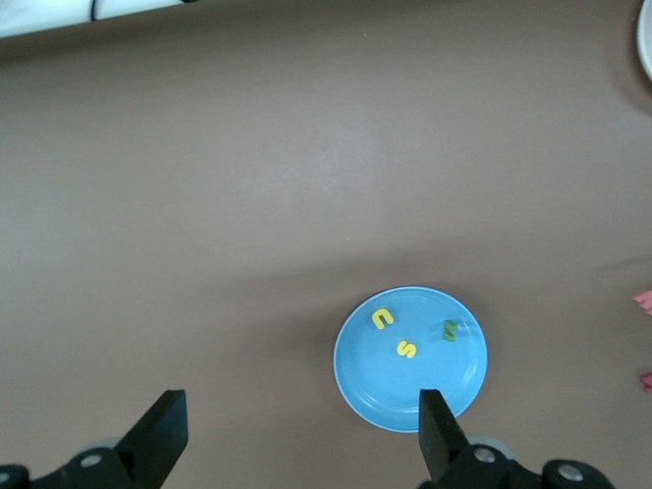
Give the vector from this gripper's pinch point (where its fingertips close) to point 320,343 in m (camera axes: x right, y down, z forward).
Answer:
(-0.002, 0.065, 0.367)

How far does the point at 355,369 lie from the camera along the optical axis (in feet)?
1.719

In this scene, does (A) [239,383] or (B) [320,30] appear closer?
(B) [320,30]

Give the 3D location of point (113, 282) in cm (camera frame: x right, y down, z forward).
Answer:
(-29.0, 4.5, 52.7)

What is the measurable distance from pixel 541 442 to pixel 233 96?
2.043ft

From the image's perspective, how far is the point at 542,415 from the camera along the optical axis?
1.764 ft

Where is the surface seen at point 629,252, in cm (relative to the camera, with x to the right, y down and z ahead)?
(39.2, 0.4, 51.1)

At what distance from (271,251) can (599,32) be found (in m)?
0.493

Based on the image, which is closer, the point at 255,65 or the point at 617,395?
the point at 255,65

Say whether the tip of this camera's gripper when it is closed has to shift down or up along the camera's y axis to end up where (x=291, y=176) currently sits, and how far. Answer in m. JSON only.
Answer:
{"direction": "up", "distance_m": 0.155}

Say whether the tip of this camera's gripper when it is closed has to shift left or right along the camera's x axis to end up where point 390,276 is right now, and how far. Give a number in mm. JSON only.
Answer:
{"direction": "right", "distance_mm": 91}

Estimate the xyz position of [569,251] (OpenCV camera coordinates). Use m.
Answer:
(0.315, 0.003, 0.513)

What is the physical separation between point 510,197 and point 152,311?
0.497m

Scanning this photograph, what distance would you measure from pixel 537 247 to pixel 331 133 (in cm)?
30.5

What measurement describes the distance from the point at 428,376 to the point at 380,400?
0.237 ft

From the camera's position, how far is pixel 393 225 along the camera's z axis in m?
0.513

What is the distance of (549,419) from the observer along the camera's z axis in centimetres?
53.8

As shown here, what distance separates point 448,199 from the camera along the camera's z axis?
1.667 feet

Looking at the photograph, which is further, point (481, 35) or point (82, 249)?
point (82, 249)

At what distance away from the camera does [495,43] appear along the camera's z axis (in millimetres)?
488

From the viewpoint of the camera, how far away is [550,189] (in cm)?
50.5

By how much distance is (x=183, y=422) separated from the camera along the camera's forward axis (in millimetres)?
147

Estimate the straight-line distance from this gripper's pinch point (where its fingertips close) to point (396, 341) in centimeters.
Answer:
37.7

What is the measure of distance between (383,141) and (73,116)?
1.313 ft

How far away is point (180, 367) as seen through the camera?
0.538 m
